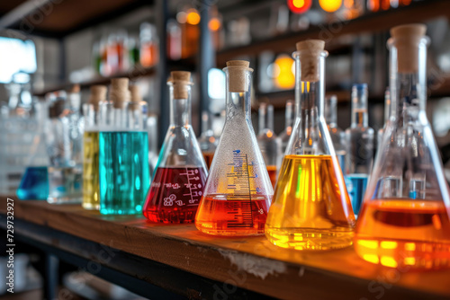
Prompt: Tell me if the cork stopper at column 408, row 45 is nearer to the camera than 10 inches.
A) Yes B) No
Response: B) No

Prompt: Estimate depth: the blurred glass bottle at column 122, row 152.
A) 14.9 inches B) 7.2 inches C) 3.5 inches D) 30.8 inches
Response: D) 30.8 inches

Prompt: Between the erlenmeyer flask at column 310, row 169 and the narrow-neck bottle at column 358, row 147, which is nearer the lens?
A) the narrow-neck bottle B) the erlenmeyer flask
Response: B) the erlenmeyer flask

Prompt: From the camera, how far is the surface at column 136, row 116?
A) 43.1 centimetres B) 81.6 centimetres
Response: B) 81.6 centimetres

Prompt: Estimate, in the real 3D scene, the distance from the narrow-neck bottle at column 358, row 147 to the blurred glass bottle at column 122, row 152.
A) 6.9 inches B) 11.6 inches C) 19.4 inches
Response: B) 11.6 inches

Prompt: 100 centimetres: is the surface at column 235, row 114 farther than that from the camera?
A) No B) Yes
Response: A) No

